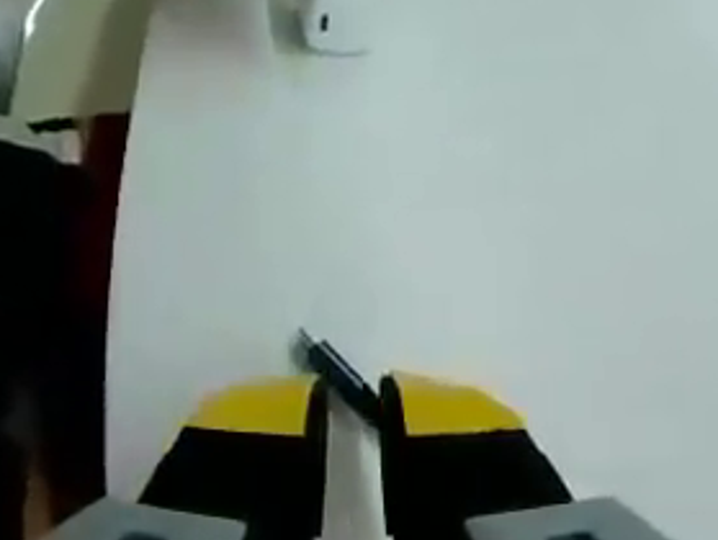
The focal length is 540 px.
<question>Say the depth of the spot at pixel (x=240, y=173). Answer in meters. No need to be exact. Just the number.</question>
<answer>0.19</answer>
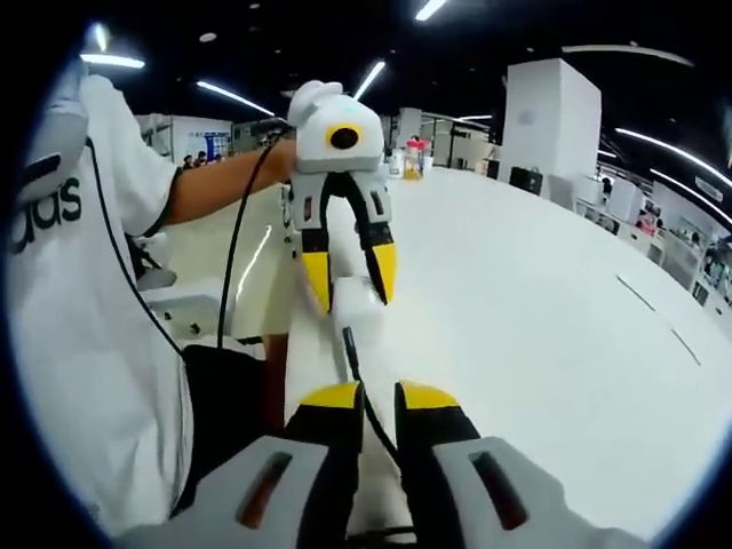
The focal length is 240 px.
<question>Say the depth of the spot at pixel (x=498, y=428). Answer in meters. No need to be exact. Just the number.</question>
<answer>0.12</answer>
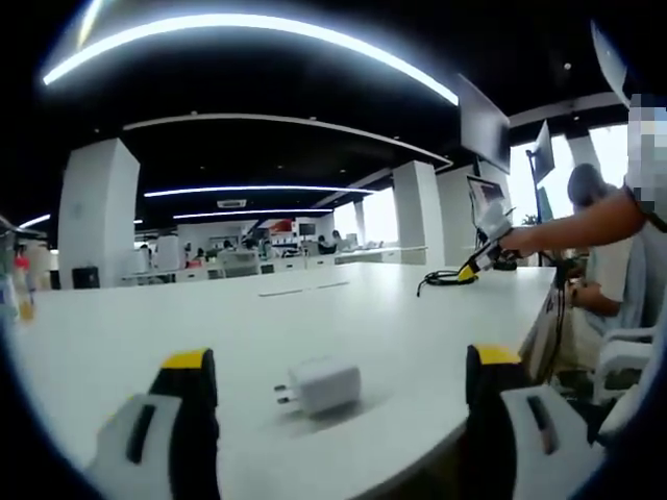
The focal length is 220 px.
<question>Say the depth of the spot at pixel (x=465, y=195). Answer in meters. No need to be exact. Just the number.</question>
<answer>4.37</answer>
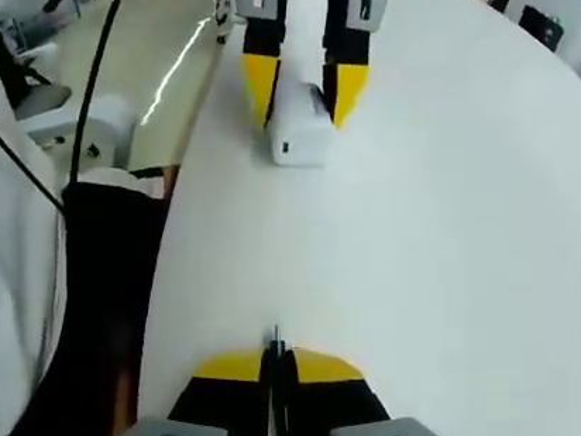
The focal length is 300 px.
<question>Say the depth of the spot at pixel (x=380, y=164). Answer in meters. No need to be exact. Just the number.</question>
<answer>0.20</answer>
